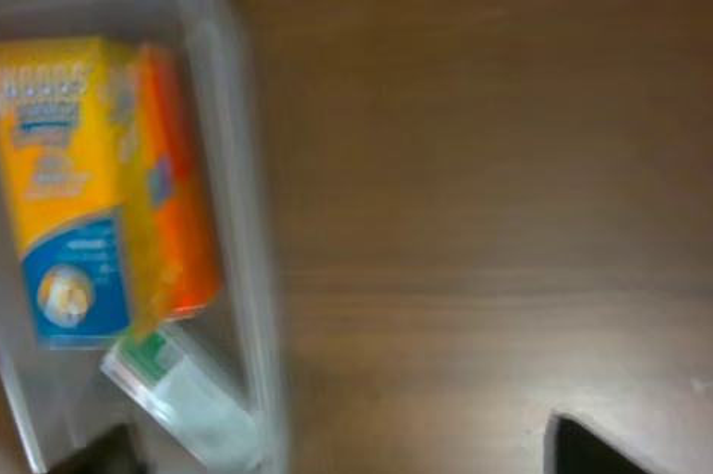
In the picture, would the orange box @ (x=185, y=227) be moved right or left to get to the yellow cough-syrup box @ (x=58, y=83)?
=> left
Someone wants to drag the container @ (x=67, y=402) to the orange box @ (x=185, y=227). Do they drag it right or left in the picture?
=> right
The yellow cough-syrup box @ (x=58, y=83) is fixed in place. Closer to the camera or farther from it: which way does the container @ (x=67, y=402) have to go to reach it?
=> closer
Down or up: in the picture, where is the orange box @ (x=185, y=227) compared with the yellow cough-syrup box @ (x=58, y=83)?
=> down
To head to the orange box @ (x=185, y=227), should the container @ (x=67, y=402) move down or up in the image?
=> up
